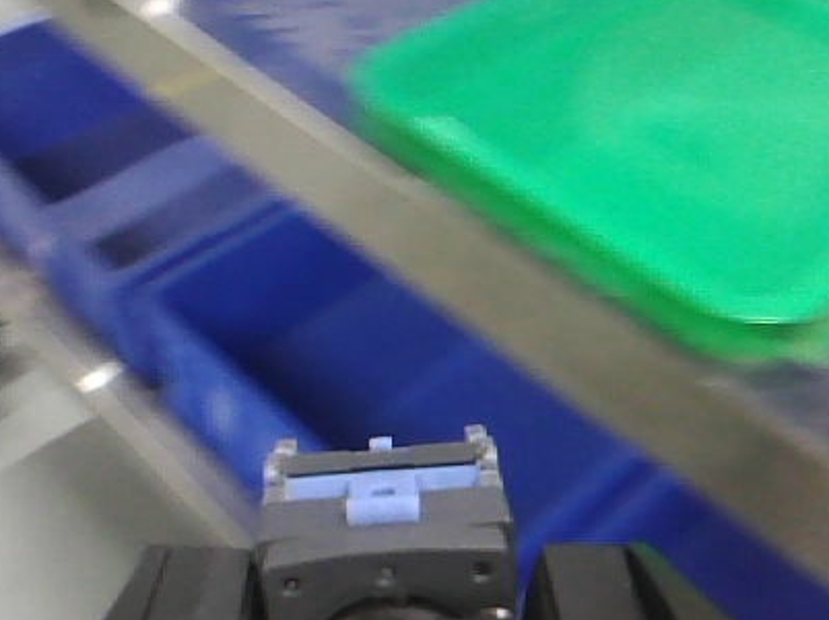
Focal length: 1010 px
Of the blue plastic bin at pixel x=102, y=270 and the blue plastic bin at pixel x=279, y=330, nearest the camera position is the blue plastic bin at pixel x=102, y=270.
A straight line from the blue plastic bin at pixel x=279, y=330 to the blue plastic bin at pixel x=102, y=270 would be 8.2 inches long.
